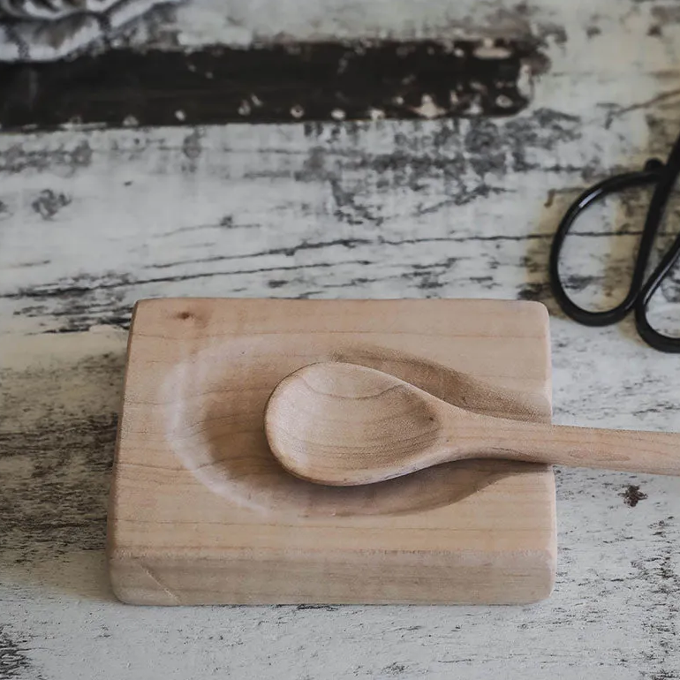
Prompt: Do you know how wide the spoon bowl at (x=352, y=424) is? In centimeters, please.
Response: 3.7 cm.

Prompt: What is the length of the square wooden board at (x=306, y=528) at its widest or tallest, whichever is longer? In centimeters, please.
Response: 13.5 cm.

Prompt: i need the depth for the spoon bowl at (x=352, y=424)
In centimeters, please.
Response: 54.7 cm.

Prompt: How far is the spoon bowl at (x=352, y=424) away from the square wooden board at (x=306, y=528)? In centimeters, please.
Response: 3.8 cm.

